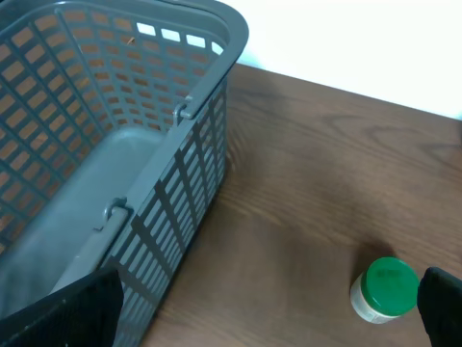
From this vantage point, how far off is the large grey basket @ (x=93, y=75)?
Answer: ~46.2 centimetres.
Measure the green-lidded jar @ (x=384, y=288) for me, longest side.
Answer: ~9.3 centimetres.
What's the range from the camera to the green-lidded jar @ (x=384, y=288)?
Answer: ~37.3 centimetres.
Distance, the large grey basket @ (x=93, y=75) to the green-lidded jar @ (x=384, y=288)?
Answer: ~49.8 centimetres.
